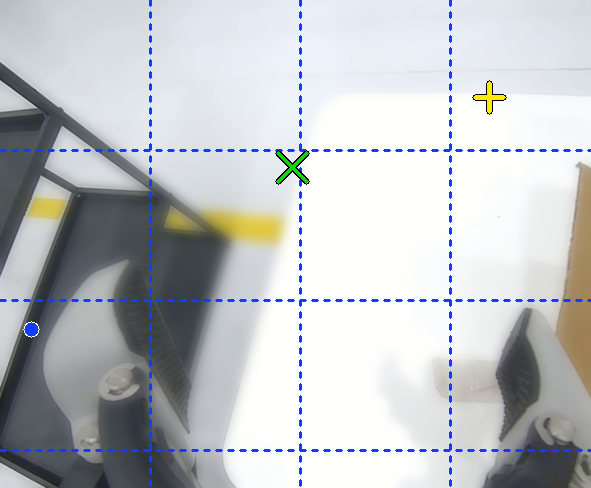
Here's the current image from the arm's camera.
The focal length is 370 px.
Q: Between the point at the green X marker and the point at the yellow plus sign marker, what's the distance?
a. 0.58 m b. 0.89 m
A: b
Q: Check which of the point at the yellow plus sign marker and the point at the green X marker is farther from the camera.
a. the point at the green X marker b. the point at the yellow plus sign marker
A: a
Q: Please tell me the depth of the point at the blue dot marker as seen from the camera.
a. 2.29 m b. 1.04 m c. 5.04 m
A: b
